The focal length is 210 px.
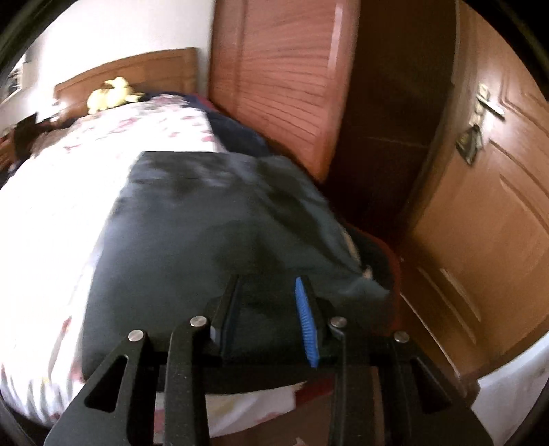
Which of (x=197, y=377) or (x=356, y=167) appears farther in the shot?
(x=356, y=167)

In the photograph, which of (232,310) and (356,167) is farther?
(356,167)

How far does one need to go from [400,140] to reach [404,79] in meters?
0.18

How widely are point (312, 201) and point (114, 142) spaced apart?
3.028 ft

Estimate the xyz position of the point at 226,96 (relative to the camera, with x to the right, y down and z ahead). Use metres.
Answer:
(-0.245, -0.728, 0.978)

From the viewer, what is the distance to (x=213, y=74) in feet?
3.84

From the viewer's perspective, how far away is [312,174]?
49.0 cm

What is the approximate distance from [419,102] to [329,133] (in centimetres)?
31.6

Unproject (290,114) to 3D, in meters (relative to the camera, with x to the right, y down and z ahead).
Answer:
(0.052, -0.304, 0.500)

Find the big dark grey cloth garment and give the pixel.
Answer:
[213, 240]

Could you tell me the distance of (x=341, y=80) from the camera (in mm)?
318

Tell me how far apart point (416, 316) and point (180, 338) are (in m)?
1.01

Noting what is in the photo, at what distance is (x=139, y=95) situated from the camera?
3.952 ft

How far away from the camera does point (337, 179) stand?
0.48 m

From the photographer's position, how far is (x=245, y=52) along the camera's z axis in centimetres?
64.1

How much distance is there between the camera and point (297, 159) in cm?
53.1

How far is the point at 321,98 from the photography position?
0.38 meters
